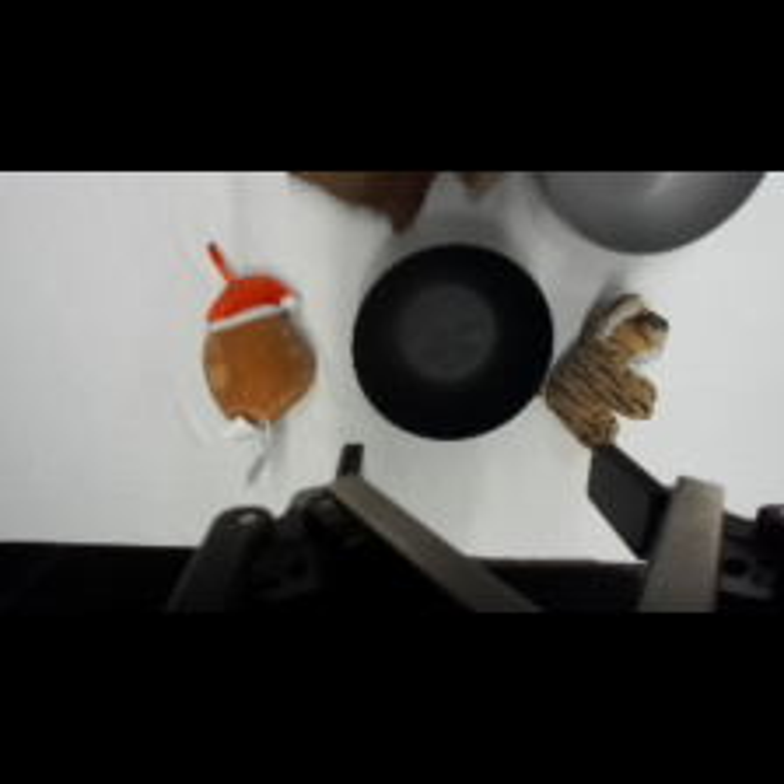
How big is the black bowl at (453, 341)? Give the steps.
True span ≈ 17.4 cm
Edge pixels: (355, 343), (551, 343)
Span in pixels = 551 - 355 = 196 px
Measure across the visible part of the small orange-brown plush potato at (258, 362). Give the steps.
True span ≈ 13.9 cm
Edge pixels: (254, 425), (264, 278)
Span in pixels = √((264 - 254)² + (425 - 278)²) = 147 px
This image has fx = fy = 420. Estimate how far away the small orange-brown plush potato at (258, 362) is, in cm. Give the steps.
Depth = focal length · true span / span in pixels = 420 · 13.9 / 147 = 39.7 cm
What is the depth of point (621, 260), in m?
0.399
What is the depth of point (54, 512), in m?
0.515
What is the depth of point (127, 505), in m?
0.508
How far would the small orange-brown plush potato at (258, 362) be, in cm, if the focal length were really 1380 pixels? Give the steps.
Depth = focal length · true span / span in pixels = 1380 · 13.9 / 147 = 130.5 cm
